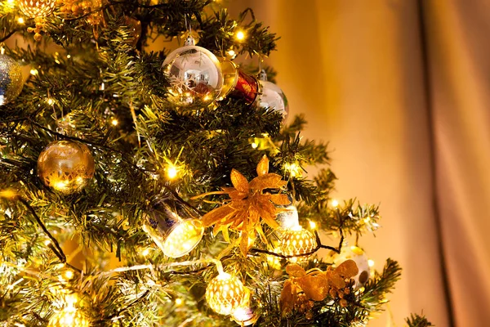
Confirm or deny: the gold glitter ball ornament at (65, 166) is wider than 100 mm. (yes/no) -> no
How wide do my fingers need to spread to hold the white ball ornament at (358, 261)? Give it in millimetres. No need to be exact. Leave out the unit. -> 53
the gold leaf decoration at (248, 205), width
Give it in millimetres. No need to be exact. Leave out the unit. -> 81
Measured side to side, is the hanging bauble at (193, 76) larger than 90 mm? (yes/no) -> no
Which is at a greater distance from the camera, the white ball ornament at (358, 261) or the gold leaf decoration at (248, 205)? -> white ball ornament
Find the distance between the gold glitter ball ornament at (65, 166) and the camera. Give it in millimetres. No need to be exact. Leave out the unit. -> 704
